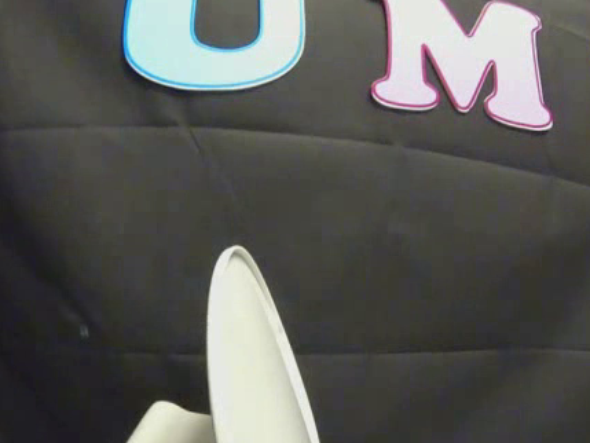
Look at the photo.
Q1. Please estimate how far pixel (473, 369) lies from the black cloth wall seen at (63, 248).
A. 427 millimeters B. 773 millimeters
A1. B

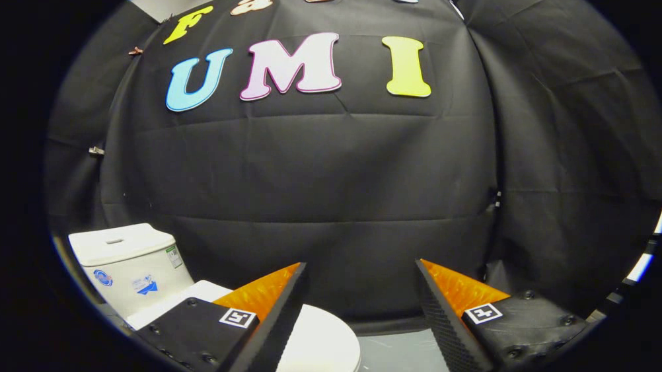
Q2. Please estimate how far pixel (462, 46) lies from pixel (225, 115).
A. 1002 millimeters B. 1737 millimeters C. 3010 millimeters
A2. A

